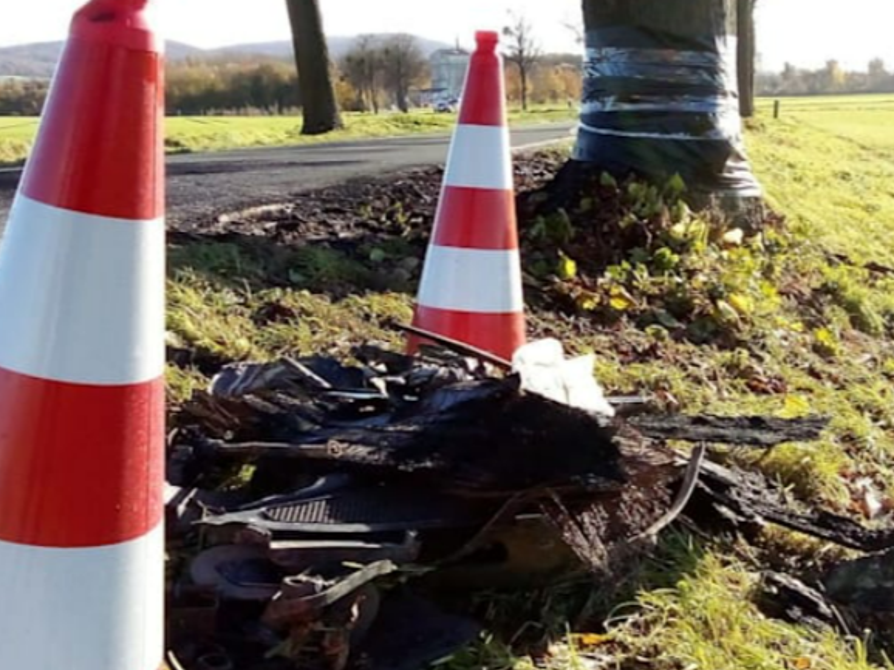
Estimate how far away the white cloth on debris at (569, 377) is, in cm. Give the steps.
Edge pixels: (512, 368), (610, 404)
True span: about 27.6 cm
Apparent span = sqrt((610 - 512)^2 + (404 - 368)^2) = 104 px
Focal length: about 1020 px
Depth = focal length * true span / apparent span = 1020 * 27.6 / 104 = 270.7 cm
